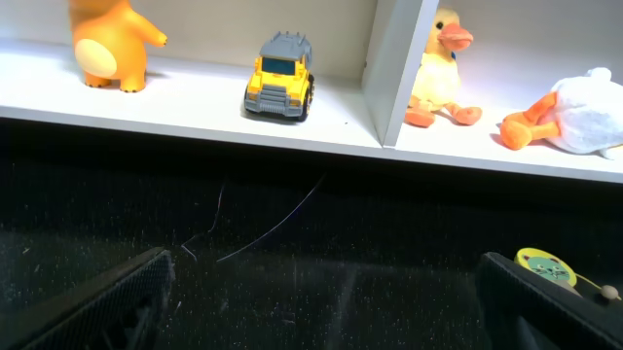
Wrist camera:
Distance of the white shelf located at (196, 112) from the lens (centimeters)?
31.4 cm
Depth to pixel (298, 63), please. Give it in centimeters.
30.0 cm
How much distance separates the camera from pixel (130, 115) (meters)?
0.292 m
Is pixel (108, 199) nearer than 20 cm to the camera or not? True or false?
False
